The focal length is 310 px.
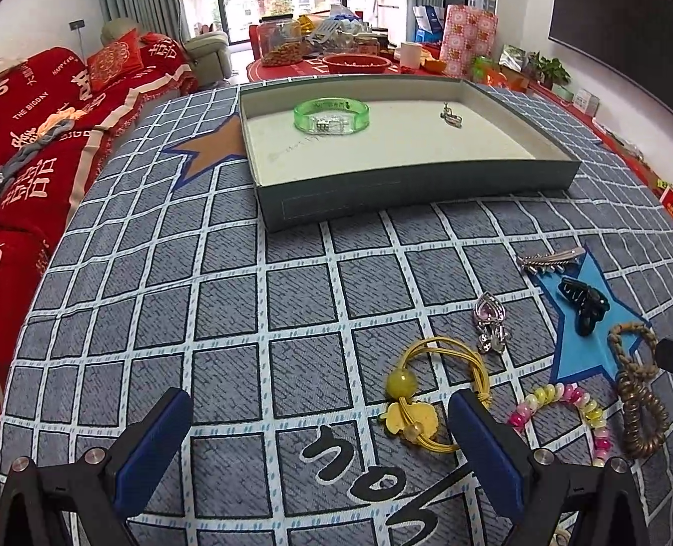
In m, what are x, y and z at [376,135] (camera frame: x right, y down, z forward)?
(0.037, -0.127, 0.262)

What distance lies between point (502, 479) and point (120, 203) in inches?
12.31

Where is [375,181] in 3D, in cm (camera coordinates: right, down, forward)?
(2.3, -5.4, 17.6)

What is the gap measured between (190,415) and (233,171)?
0.197m

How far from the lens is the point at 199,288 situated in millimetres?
160

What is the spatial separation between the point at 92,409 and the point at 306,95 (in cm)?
34.6

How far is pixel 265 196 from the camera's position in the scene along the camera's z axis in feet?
0.534

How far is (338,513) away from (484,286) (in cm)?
13.7

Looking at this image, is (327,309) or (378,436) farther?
(327,309)

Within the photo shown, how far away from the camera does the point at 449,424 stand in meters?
0.103

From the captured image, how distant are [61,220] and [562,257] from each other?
0.996 metres

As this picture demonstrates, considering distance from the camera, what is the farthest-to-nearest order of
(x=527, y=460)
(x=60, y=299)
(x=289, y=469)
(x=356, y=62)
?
(x=356, y=62)
(x=60, y=299)
(x=289, y=469)
(x=527, y=460)

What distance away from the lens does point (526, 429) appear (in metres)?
0.110

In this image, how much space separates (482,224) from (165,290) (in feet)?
0.677

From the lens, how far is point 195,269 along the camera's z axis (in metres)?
0.170

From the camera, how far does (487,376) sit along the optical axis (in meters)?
0.122

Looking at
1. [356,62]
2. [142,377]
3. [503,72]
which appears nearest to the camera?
[142,377]

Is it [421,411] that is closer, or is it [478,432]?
[478,432]

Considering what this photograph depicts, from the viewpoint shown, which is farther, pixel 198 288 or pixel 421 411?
pixel 198 288

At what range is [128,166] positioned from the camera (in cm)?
26.5

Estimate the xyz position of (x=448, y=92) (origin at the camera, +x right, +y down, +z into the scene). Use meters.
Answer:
(0.150, -0.243, 0.341)

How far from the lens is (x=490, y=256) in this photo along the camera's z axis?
0.573 ft

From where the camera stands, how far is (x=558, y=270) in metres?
0.168
